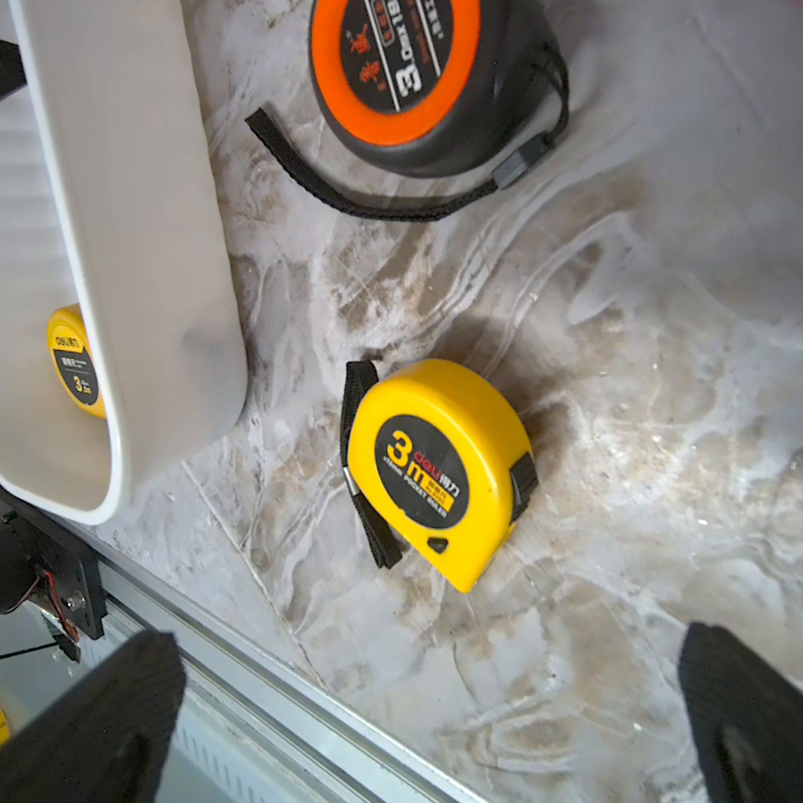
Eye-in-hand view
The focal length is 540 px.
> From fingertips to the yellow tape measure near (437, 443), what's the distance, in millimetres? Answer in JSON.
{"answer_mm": 62}
